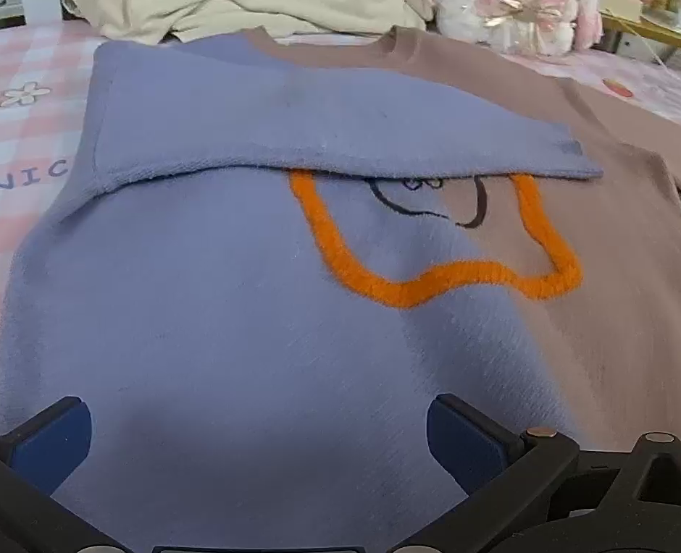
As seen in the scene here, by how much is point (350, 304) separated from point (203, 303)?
5.8 cm

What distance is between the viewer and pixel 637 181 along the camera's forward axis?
326 millimetres

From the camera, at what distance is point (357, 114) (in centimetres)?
30.6

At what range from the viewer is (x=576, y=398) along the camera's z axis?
0.20 metres

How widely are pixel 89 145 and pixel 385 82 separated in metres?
0.19

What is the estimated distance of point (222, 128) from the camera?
27.8cm

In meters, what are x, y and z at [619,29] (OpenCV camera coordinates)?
(0.370, -0.309, 0.578)

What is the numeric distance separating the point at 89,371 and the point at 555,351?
18.2 centimetres

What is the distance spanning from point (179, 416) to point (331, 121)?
7.51 inches

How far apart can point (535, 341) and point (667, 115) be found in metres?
0.42

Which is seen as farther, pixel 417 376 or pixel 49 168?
pixel 49 168

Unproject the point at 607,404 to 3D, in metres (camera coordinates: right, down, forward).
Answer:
(0.111, 0.052, 0.200)

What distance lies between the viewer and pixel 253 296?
21.2cm

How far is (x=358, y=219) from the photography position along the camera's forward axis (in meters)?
0.25

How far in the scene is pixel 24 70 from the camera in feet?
1.14

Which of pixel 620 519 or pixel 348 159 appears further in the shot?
pixel 348 159

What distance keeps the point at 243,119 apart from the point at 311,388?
16.6 cm

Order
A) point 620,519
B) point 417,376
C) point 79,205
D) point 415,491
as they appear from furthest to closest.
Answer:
point 79,205
point 417,376
point 415,491
point 620,519

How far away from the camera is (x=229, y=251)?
0.741 ft

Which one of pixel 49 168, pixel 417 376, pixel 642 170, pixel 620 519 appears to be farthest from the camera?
pixel 642 170

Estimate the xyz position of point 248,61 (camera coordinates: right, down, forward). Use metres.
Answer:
(-0.061, -0.151, 0.355)

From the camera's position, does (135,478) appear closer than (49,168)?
Yes

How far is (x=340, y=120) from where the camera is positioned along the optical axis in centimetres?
29.8
